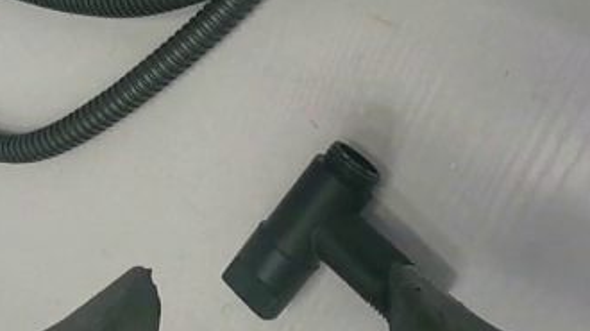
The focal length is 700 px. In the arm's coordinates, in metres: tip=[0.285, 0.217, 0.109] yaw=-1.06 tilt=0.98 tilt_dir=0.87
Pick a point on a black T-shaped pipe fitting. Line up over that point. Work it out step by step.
Black T-shaped pipe fitting: pixel (315, 228)
Where the gripper would land: (410, 255)
Error right in the image: about -0.028 m
Error up in the image: about 0.010 m
Image right, in the arm's axes = (cos(yaw), sin(yaw)) = (cos(-1.06), sin(-1.06)) = (0.489, -0.872)
Image up, in the arm's axes = (-sin(yaw), cos(yaw)) = (0.872, 0.489)
Move = error right * image right + error up * image up = -0.028 * (0.489, -0.872) + 0.010 * (0.872, 0.489) = (-0.005, 0.029) m
Goal = tip + move = (0.285, 0.217) + (-0.005, 0.029) = (0.280, 0.246) m
Distance to move = sqrt((-0.005)^2 + 0.029^2) = 0.029 m
Already lined up (within 0.02 m)? 0.029 >= 0.02, so no
